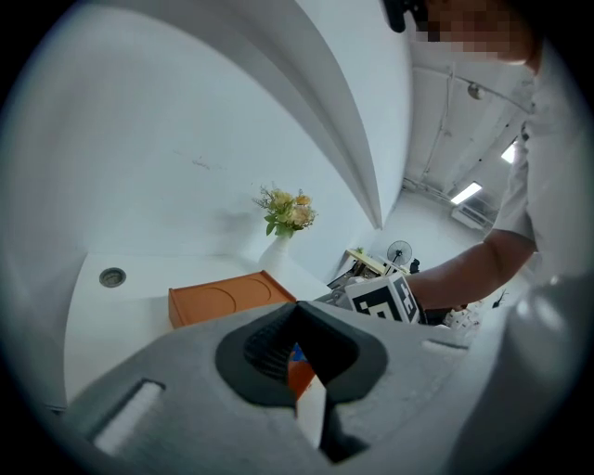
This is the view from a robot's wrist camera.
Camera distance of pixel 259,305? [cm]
27.7 centimetres
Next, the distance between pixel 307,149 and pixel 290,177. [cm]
14.6 centimetres
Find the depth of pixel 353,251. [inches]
80.2 inches
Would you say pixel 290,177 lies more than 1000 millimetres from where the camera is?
Nope
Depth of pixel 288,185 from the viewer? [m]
0.575 metres
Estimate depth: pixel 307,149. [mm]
550 millimetres
